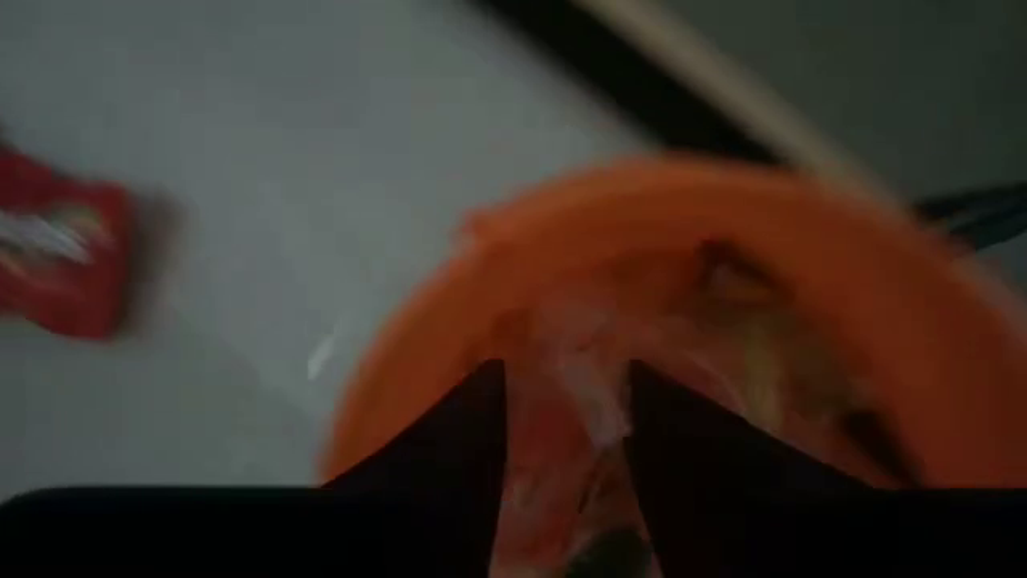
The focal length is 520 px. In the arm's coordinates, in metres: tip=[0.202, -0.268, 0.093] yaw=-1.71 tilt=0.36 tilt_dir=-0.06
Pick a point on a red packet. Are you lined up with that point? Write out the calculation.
Red packet: pixel (66, 217)
Spot straight below the gripper: (552, 337)
Gap right in the picture ≈ -0.178 m
Gap up in the picture ≈ 0.046 m
Picture right, in the arm's axes = (cos(yaw), sin(yaw)) = (cos(-1.71), sin(-1.71)) = (-0.139, -0.990)
Picture up, in the arm's axes = (-sin(yaw), cos(yaw)) = (0.990, -0.139)
Move = gap right × picture right + gap up × picture up = -0.178 × (-0.139, -0.990) + 0.046 × (0.990, -0.139) = (0.070, 0.170) m
Goal = tip + move = (0.202, -0.268) + (0.070, 0.170) = (0.272, -0.098) m
Length of the move = √(0.070² + 0.170²) = 0.184 m
Lined up (within 0.02 m)? 0.184 ≥ 0.02, so no
